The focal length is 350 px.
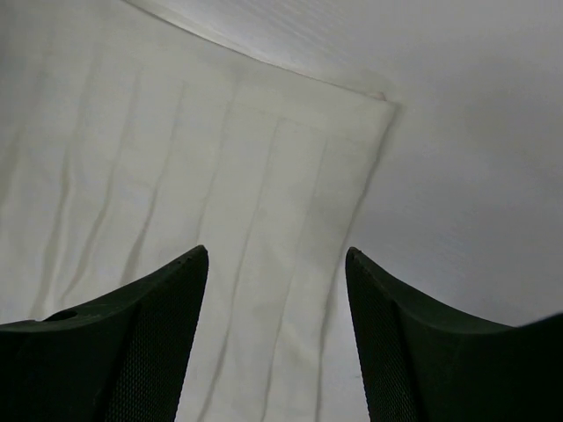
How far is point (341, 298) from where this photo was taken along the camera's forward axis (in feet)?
0.90

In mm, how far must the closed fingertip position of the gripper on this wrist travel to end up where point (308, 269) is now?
125

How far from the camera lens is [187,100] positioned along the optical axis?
244mm

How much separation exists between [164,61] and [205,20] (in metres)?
0.04

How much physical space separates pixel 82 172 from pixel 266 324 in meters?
0.20

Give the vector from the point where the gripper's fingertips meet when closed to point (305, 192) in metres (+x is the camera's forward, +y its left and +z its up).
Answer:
(0.101, -0.018, 0.030)

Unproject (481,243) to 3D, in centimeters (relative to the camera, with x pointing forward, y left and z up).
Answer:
(24.0, -13.5, -2.5)

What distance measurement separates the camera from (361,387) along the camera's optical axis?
0.976ft

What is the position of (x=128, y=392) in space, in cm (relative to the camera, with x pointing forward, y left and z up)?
(7.7, 3.6, -4.1)

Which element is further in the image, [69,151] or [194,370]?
[194,370]

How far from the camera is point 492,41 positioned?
203mm

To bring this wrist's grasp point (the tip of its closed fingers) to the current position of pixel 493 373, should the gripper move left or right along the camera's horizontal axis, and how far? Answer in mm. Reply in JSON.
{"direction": "right", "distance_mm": 34}

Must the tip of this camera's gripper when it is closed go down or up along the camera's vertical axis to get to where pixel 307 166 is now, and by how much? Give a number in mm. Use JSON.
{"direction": "up", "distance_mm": 49}

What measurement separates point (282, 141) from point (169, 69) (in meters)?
0.09

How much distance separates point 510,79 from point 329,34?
11.4cm

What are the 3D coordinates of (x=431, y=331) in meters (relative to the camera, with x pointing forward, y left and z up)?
(0.060, -0.025, -0.022)

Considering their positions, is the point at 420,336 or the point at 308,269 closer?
the point at 420,336

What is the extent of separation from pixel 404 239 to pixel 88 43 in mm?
267

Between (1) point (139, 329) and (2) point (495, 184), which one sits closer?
(1) point (139, 329)

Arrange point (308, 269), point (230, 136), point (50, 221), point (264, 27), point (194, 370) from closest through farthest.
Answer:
point (264, 27) → point (230, 136) → point (308, 269) → point (50, 221) → point (194, 370)

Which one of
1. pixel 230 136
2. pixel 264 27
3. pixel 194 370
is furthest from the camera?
pixel 194 370

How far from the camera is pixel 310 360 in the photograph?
299 millimetres

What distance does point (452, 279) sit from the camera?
9.93 inches

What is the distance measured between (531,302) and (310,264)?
162 millimetres

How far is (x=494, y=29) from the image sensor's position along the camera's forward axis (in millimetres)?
201

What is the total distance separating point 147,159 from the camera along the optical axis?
0.857ft

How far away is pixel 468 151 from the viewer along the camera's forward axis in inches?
8.83
